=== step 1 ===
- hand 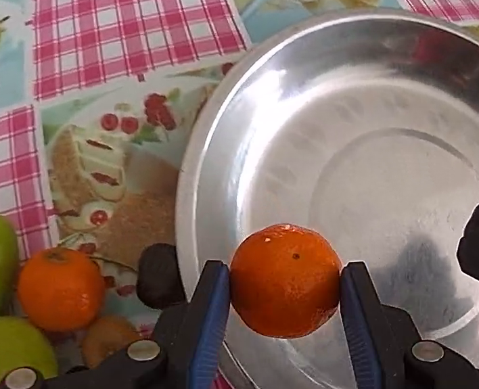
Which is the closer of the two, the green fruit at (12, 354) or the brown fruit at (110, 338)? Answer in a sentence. The green fruit is nearer.
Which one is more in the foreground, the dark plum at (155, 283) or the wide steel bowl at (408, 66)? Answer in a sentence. The dark plum is nearer.
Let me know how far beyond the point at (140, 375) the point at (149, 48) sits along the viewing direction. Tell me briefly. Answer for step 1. Something like 152mm.
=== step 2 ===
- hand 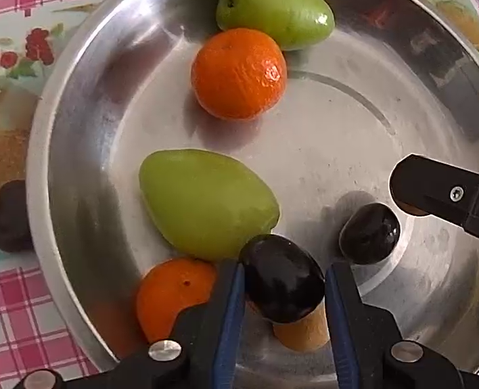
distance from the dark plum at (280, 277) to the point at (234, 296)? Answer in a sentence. I get 23mm.
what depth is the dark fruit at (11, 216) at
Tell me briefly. About 139mm.
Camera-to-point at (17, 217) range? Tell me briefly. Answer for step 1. 188mm, roughly.
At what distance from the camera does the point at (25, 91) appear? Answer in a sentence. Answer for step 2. The point at (25, 91) sits about 171mm away.
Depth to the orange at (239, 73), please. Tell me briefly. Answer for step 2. Maybe 159mm.
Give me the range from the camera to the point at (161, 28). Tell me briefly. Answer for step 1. 229mm from the camera.
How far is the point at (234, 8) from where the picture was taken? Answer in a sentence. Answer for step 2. I'd say 175mm.
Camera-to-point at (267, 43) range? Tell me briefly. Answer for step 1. Depth: 190mm.
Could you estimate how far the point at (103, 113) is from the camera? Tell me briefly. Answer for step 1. Looks like 207mm.
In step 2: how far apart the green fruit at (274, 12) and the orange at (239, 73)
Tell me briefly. Roughly 39mm in a straight line.
